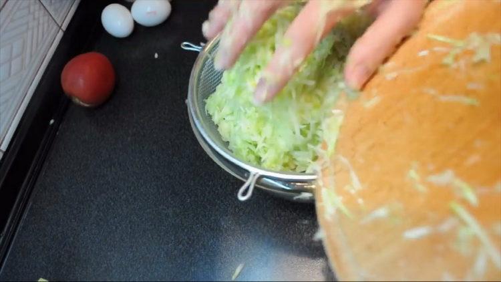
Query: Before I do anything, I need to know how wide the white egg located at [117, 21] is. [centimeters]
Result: around 4.3 cm
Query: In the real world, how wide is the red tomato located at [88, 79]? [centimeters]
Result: around 7.0 cm
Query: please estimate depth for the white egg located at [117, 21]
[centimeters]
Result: around 95.2 cm
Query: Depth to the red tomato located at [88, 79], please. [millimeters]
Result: around 875 mm
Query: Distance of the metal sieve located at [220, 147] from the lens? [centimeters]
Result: around 71.8 cm
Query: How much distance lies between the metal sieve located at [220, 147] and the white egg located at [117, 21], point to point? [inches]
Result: around 13.0 in
